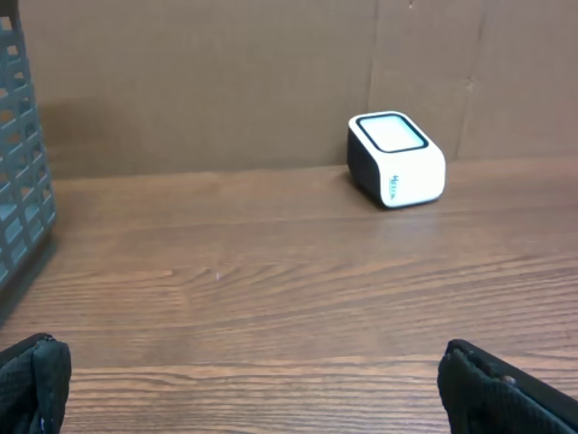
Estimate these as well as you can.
> Report the depth value at the scanner. (Unit: centimetres) Round it.
Maybe 46 cm.
> Sideways move to line up with the scanner, please. (Unit: centimetres) Round it.
Roughly 17 cm right for the scanner.
